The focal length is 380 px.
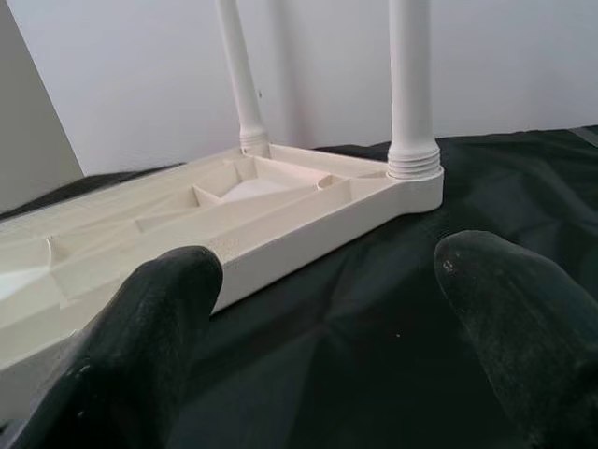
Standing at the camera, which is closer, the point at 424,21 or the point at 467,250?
the point at 467,250

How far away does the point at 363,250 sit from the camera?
304 millimetres

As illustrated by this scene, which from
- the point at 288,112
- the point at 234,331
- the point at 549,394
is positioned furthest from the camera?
the point at 288,112

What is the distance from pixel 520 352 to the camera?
0.224ft

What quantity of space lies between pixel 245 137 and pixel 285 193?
234 millimetres

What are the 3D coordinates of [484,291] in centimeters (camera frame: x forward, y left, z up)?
(7.8, -3.9, -1.5)

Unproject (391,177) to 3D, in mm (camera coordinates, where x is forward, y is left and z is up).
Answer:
(319, -79, 36)

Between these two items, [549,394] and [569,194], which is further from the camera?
[569,194]

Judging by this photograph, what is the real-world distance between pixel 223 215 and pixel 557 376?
28.0 cm

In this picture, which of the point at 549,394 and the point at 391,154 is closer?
the point at 549,394

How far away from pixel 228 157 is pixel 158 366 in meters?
0.46

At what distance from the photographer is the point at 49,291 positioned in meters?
0.26

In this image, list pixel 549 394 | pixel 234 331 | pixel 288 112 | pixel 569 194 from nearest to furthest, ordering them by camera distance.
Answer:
pixel 549 394 < pixel 234 331 < pixel 569 194 < pixel 288 112

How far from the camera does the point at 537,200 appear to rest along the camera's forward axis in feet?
1.06

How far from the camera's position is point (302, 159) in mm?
462

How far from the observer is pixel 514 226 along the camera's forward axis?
288mm

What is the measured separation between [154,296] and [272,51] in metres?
0.63

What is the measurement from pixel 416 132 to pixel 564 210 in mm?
131

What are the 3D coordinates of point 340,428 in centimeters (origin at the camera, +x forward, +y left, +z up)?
(15.8, -1.8, -8.8)

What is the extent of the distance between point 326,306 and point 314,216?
89 millimetres

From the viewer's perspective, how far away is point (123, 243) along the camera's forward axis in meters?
0.29

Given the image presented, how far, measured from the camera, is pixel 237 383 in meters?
0.19

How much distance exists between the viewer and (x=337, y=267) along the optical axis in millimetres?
286
